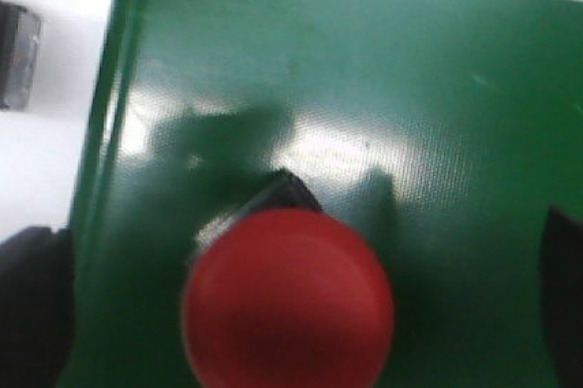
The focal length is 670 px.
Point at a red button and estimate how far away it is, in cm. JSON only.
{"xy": [287, 301], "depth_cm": 11.7}
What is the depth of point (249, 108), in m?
0.194
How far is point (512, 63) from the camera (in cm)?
20.1
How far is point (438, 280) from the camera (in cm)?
19.8
